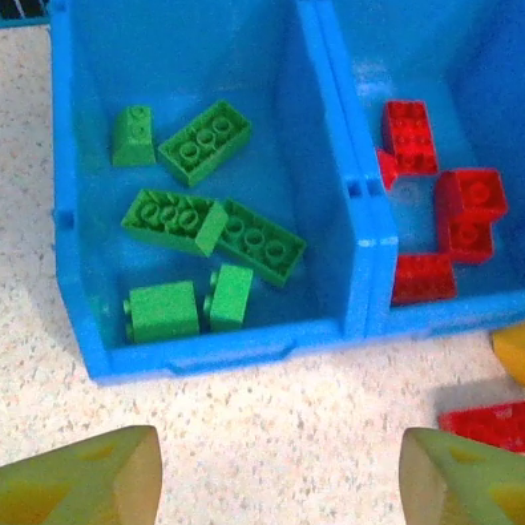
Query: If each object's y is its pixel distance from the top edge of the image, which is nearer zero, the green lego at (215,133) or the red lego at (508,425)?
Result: the green lego
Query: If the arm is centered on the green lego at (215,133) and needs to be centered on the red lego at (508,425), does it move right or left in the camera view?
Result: right
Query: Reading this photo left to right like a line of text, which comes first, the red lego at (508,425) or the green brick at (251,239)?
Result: the green brick
